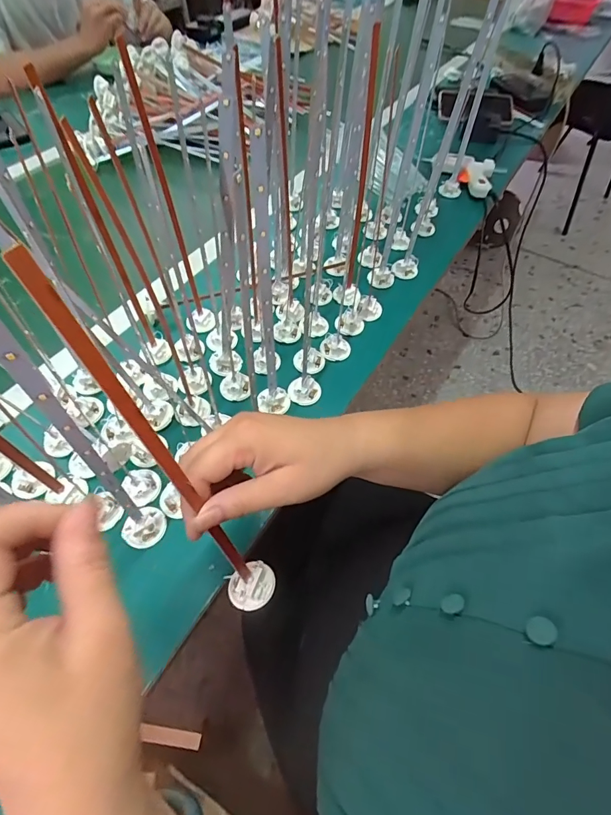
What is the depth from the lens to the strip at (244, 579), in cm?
24.6
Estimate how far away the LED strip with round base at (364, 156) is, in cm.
46.3
